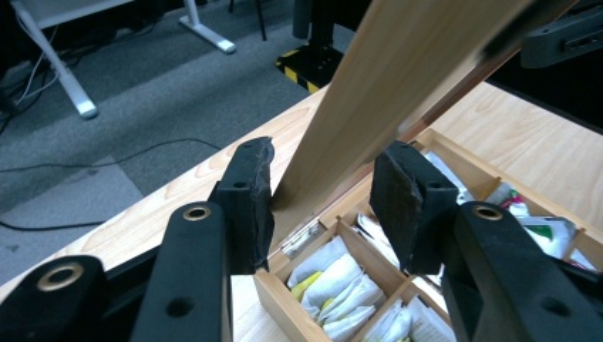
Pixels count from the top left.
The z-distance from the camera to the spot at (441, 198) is 0.078m.
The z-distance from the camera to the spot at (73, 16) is 1.460m.
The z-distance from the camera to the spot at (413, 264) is 0.087m.
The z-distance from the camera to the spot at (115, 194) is 1.137m.
